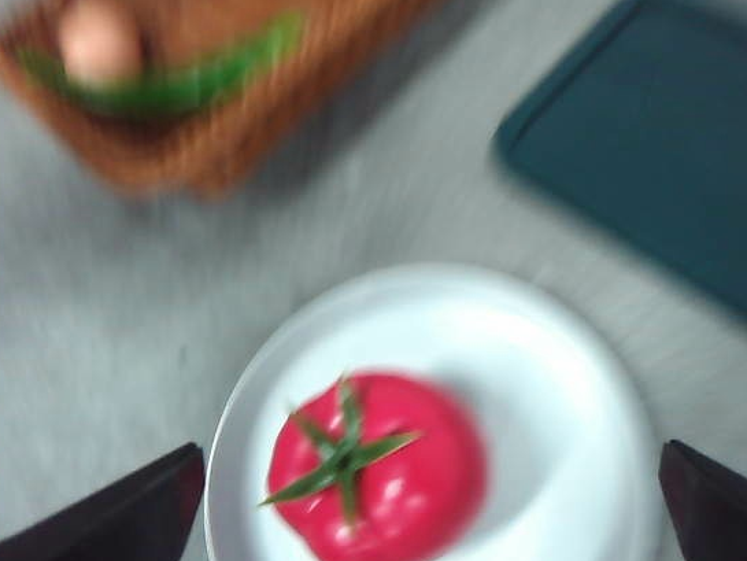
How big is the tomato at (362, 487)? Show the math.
True size ≈ 7.3 cm
Endpoints: (306, 543), (454, 399)
Apparent size = √((454 - 306)² + (543 - 399)²) = 206 px
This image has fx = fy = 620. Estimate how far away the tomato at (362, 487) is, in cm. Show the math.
Distance from the camera = focal length × true size / apparent size = 620 × 7.3 / 206 = 22.0 cm
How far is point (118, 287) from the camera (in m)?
0.34
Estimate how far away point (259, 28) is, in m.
0.39
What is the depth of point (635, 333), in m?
0.28
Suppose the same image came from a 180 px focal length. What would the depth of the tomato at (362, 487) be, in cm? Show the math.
Distance from the camera = focal length × true size / apparent size = 180 × 7.3 / 206 = 6.4 cm
